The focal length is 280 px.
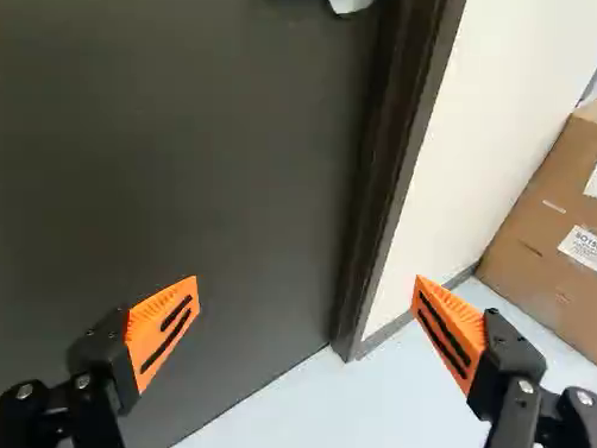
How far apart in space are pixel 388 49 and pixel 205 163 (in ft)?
0.974

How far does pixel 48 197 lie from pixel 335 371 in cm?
85.0

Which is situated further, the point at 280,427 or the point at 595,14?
the point at 280,427

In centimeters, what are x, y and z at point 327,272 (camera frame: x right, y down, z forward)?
(7.2, 11.9, 69.2)

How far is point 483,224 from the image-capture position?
886mm

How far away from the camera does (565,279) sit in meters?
0.905

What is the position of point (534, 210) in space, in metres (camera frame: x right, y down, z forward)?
(0.770, -0.043, 0.906)

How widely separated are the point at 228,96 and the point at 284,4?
0.118 meters

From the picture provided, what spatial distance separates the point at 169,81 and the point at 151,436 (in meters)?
0.786

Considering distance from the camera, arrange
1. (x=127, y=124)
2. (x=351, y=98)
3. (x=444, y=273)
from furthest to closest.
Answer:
(x=444, y=273)
(x=351, y=98)
(x=127, y=124)

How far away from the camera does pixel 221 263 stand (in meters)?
0.492

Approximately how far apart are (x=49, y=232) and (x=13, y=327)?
154 millimetres

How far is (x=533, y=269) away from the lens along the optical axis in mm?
977

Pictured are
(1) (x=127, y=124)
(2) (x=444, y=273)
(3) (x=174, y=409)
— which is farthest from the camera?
(2) (x=444, y=273)

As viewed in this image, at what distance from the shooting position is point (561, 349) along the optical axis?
3.124ft

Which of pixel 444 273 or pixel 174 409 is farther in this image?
pixel 444 273

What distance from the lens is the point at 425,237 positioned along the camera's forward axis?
0.698 meters

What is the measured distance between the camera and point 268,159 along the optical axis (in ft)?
1.372

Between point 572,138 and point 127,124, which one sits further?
point 572,138

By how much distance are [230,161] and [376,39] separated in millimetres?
269

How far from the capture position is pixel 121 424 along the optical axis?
580 millimetres

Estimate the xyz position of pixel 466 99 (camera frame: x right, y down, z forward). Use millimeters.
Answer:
(275, -204, 454)

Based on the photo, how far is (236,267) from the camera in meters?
0.517
